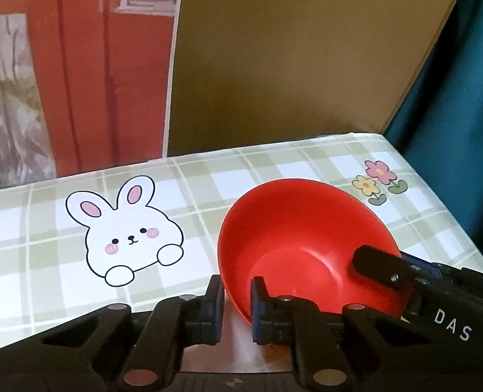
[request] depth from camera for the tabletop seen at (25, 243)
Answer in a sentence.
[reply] The tabletop seen at (25, 243) sits about 0.193 m away.
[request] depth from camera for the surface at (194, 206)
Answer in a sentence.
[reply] The surface at (194, 206) sits about 0.252 m away.
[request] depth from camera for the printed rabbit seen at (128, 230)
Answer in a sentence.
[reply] The printed rabbit seen at (128, 230) sits about 0.223 m away.
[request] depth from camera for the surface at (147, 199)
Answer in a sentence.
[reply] The surface at (147, 199) sits about 0.248 m away.
